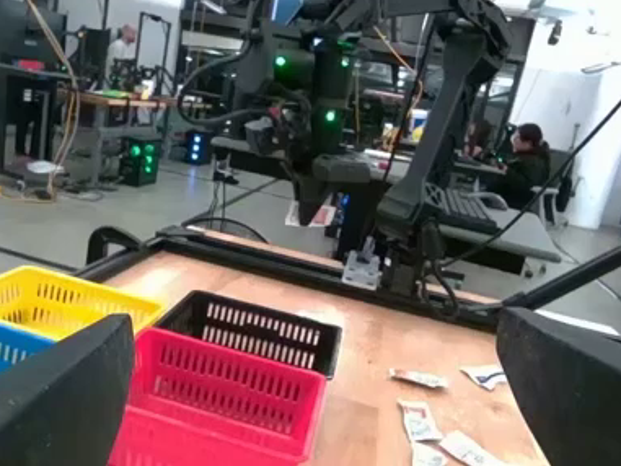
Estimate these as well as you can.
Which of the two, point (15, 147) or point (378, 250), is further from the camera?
That's point (15, 147).

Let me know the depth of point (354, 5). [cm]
Estimated at 54.4 centimeters.

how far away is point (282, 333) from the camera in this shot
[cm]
Close to 51.6 centimeters.

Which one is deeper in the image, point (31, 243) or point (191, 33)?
My answer is point (191, 33).

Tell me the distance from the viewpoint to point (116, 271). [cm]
66.1 centimeters, roughly.

